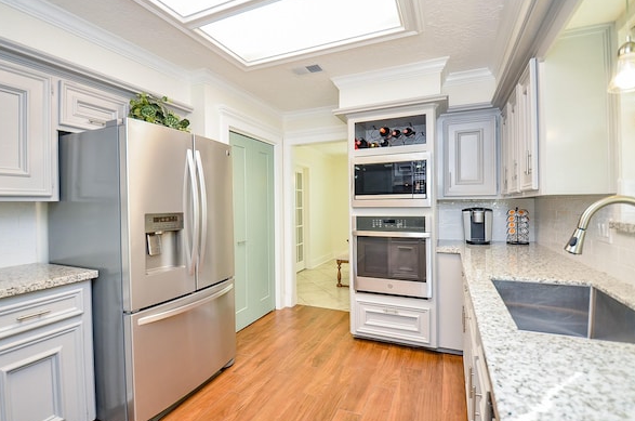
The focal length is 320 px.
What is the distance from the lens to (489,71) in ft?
9.47

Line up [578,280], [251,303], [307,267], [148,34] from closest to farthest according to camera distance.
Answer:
[578,280] < [148,34] < [251,303] < [307,267]

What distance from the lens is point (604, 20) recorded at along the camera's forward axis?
1.51 m

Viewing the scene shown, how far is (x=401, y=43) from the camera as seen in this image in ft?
7.94

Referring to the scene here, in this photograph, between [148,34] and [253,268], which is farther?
[253,268]

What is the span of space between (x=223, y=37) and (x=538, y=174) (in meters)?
2.27

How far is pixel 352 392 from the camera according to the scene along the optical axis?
219 centimetres

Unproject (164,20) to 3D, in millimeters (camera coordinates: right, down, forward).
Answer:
(-984, -1225, 2049)

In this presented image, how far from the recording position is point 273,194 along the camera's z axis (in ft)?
12.8

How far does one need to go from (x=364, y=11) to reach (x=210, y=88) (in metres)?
1.51

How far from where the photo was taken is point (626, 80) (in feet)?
3.67

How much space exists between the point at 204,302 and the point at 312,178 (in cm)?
455

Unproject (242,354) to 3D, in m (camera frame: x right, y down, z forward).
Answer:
(-0.66, 1.26, 2.75)

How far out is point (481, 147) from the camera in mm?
2975

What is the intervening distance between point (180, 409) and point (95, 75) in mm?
2208

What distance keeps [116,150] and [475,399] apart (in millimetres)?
2116

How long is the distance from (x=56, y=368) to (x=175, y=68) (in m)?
2.32

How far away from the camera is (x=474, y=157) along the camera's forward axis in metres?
3.00

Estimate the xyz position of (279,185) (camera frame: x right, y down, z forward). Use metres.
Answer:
(-0.48, -0.31, 3.95)

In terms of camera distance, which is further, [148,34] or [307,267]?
[307,267]

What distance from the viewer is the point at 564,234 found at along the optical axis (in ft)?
7.43

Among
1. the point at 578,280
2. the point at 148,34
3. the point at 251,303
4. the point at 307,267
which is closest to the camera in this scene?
the point at 578,280

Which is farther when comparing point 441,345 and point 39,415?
point 441,345
